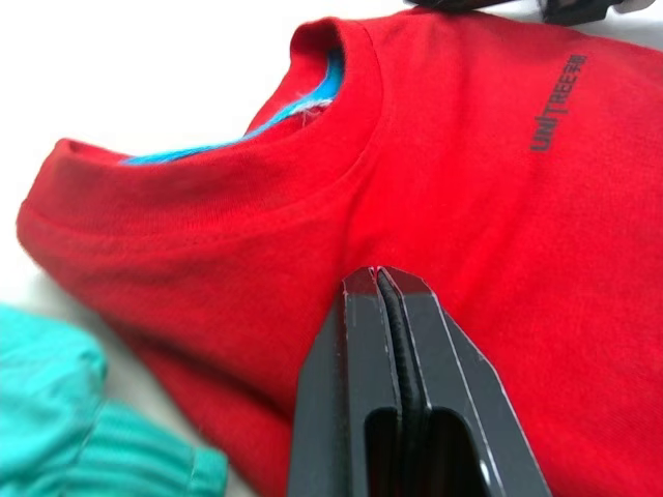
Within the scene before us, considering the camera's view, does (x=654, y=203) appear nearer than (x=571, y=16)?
Yes

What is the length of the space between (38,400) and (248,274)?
0.046 meters

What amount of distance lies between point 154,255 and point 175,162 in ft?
0.080

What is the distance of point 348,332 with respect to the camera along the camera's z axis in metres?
0.066

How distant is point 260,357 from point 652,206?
0.112 metres

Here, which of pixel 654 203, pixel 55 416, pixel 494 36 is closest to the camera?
pixel 55 416

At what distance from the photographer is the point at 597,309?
0.093m

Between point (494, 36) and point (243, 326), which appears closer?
point (243, 326)

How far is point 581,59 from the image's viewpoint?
0.564ft

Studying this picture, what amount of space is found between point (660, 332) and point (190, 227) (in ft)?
0.353

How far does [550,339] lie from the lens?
8.9cm

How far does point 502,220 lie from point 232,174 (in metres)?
0.074

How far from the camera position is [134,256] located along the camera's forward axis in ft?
0.304

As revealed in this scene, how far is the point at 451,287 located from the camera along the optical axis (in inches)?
3.94

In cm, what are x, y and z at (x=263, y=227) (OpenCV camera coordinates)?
(-1.6, -0.5, 9.5)

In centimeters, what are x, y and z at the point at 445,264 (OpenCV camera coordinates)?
(2.9, 0.4, 10.4)

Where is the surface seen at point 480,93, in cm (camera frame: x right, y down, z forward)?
(5.7, -5.9, 15.5)

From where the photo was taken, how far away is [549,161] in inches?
5.05

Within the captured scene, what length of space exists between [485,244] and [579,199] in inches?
1.35

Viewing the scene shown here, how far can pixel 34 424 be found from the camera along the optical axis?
7.6 centimetres

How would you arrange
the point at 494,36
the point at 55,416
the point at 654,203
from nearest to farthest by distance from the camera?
the point at 55,416, the point at 654,203, the point at 494,36

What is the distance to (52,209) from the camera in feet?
0.351

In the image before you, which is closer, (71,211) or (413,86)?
(71,211)
